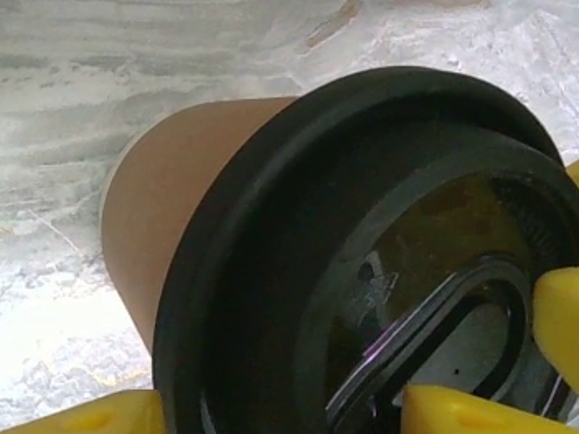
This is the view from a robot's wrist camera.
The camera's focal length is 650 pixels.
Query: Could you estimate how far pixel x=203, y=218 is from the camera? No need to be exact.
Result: about 9 cm
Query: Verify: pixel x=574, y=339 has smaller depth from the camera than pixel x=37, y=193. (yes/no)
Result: yes
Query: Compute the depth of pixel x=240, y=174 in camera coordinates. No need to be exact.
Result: about 9 cm
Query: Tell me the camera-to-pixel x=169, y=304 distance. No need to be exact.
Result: about 10 cm
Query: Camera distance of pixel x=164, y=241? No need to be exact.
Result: about 12 cm
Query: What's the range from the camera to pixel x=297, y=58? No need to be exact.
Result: about 20 cm
